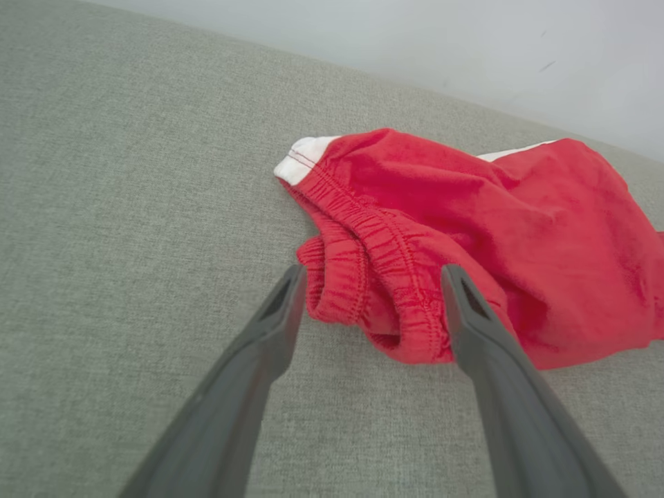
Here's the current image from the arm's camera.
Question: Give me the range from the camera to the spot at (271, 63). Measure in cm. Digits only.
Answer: 27.4

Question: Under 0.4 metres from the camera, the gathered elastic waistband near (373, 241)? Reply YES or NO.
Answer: YES.

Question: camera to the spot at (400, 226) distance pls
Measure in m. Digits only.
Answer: 0.144

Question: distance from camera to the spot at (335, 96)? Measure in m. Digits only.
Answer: 0.260

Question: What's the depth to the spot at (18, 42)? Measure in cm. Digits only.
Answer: 22.9

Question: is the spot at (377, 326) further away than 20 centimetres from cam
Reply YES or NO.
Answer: NO.

